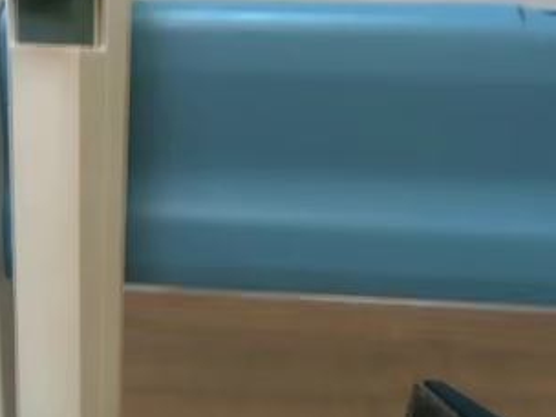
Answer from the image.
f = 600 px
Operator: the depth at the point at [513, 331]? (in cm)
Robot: 49.7 cm
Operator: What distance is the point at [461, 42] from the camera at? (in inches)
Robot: 5.8 in
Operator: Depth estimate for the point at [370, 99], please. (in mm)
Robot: 149 mm
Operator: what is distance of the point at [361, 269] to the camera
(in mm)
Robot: 152 mm
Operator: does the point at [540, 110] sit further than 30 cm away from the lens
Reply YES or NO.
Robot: NO
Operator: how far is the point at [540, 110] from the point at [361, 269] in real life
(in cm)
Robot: 5.6 cm
